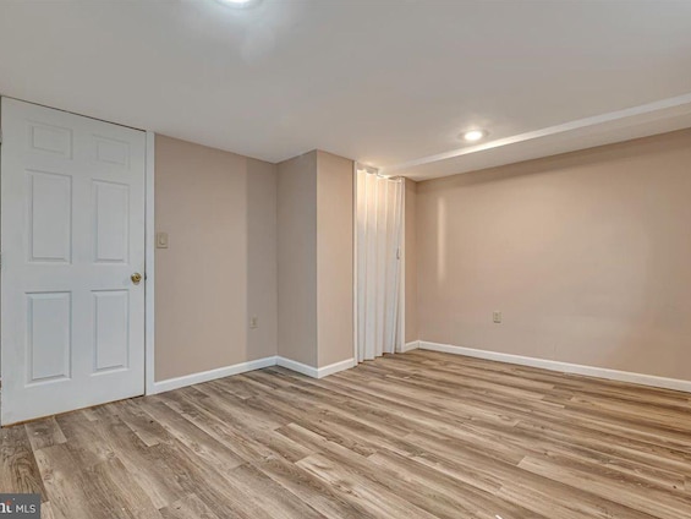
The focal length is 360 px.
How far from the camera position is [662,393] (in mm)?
2937

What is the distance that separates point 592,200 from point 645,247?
24.0 inches

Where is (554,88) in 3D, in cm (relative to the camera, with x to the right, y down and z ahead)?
(136, -111, 231)

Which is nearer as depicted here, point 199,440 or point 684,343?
point 199,440

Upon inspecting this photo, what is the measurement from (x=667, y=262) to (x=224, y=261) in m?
3.99

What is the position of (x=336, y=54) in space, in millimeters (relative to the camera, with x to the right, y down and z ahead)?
(-46, -1106, 1922)

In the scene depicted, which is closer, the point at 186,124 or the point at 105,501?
the point at 105,501

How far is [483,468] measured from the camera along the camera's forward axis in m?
1.89

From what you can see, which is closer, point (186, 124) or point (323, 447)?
point (323, 447)

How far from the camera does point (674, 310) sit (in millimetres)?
3018

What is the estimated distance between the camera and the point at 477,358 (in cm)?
415

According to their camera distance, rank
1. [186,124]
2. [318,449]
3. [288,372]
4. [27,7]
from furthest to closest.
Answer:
1. [288,372]
2. [186,124]
3. [318,449]
4. [27,7]

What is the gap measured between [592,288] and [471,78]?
2.46 m

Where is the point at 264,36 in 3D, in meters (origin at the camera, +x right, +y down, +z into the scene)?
(-0.40, -1.11, 1.77)

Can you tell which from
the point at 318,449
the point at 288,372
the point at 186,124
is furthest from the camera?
the point at 288,372

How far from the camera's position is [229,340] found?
138 inches

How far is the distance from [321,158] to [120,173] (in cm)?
173

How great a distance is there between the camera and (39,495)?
1.67 metres

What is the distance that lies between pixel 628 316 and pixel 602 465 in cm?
188

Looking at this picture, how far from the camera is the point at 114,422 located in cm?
244

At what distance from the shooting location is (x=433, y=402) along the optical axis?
282 centimetres

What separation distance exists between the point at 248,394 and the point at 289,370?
29.6 inches

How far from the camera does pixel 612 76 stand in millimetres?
2167
